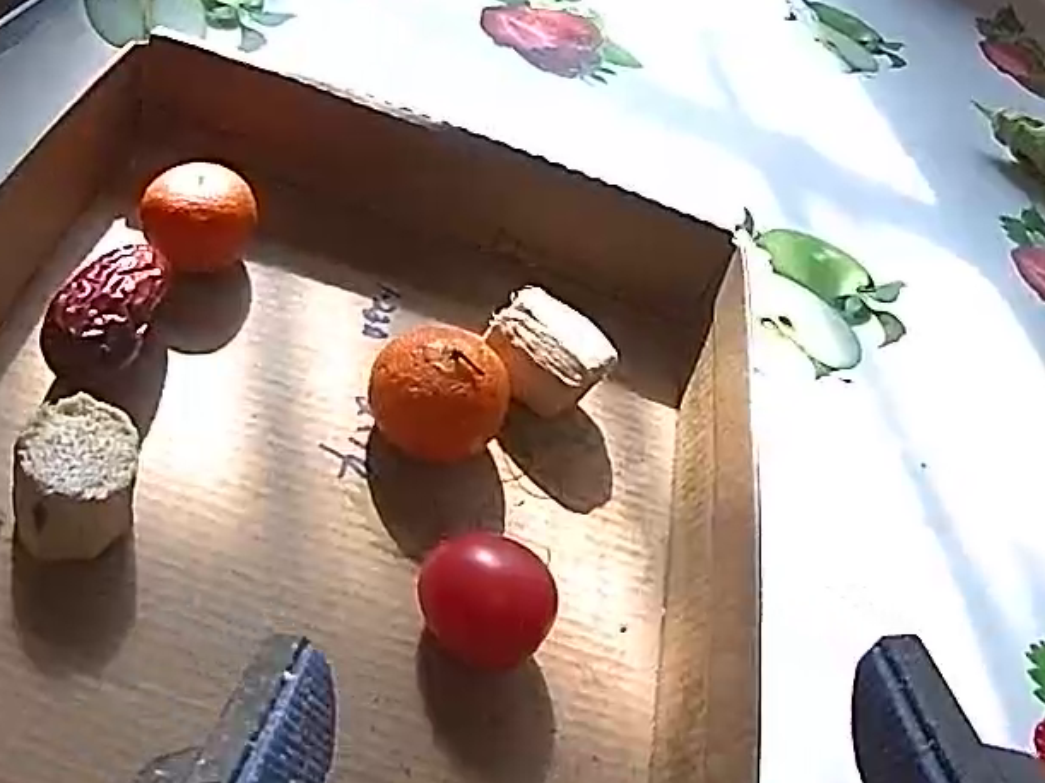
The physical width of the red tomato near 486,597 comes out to 3.2cm.
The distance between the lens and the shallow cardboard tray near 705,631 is 24.6cm.
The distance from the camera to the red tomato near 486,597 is 22.4cm.
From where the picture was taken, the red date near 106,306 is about 23.6cm away.
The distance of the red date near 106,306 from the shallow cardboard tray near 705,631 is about 16.5cm.
